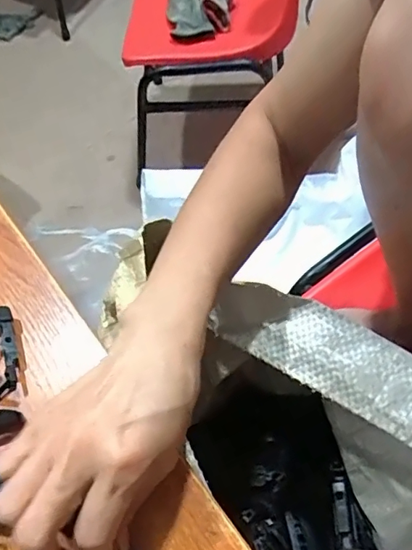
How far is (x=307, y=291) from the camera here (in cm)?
56.2

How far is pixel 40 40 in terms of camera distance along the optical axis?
5.613ft

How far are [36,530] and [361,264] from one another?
0.446m

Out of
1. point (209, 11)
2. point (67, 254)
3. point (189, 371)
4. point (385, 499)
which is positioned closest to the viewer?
point (189, 371)

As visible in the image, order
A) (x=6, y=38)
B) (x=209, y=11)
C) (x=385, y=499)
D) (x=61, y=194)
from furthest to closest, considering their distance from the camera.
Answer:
(x=6, y=38), (x=61, y=194), (x=209, y=11), (x=385, y=499)

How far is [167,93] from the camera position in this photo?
142.5 centimetres

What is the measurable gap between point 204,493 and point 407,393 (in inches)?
5.78

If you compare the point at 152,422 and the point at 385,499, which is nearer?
the point at 152,422

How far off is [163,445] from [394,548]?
0.876 feet

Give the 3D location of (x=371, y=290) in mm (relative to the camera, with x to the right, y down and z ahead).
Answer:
(178, 17, 552)

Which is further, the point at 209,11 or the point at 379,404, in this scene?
the point at 209,11

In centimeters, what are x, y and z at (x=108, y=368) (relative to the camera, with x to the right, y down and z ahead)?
(-5.0, 4.8, 25.9)

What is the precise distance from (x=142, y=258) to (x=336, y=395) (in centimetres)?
16.5

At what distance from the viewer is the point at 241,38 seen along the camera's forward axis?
1.051 metres

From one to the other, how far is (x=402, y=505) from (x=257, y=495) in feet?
0.445

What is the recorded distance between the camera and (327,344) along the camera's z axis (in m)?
0.356

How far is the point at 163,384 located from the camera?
0.812 feet

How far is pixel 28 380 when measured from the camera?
0.317 meters

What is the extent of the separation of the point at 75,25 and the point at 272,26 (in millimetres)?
986

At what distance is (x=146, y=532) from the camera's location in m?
0.261

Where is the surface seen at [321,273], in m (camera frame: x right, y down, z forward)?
(0.130, -0.001, 0.575)

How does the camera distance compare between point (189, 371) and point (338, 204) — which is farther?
point (338, 204)

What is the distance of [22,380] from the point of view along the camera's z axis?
1.053 ft
